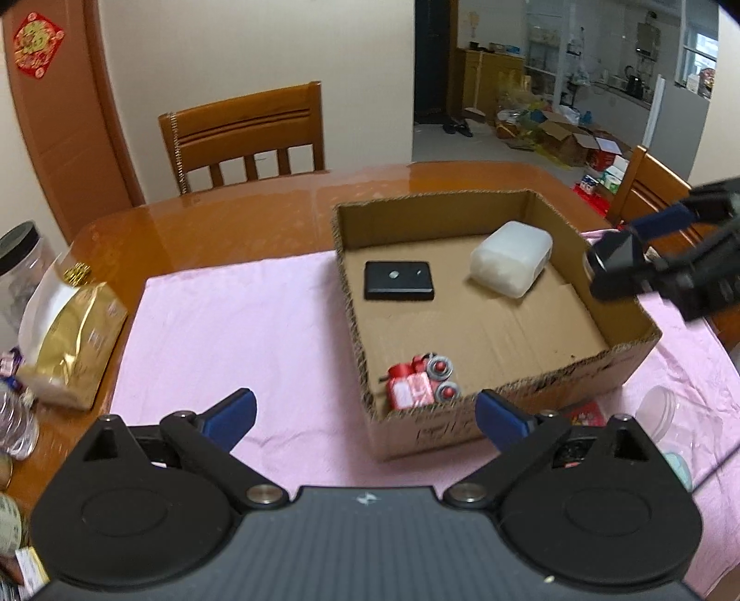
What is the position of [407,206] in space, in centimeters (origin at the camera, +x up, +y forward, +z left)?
(11.4, 36.6, -4.6)

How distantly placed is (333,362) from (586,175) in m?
1.872

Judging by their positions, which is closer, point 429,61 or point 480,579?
point 480,579

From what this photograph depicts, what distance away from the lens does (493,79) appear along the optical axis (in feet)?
9.345

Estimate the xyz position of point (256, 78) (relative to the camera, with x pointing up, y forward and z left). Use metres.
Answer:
(1.269, 1.511, 0.596)

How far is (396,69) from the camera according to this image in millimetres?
1619

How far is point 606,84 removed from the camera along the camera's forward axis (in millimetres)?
3040

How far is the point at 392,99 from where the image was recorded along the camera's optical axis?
175.6cm

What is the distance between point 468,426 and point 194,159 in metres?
0.779

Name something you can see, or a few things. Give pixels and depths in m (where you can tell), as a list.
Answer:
- white translucent plastic container (511,264): 0.303 m
- pink cloth (231,333): 0.320 m
- black-lidded clear jar (21,259)
- flat black case (399,281): 0.333 m
- gold tissue pack (74,342): 0.247 m
- red toy vehicle (419,382): 0.236 m

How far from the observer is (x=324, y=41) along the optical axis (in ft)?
4.692

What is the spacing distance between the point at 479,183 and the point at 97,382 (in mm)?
617

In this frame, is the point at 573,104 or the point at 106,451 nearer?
the point at 106,451

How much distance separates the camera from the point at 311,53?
1469 millimetres

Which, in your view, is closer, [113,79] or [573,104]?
[113,79]

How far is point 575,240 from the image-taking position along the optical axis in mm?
312

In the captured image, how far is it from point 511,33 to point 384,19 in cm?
247.1

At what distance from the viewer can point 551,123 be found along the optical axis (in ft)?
8.088
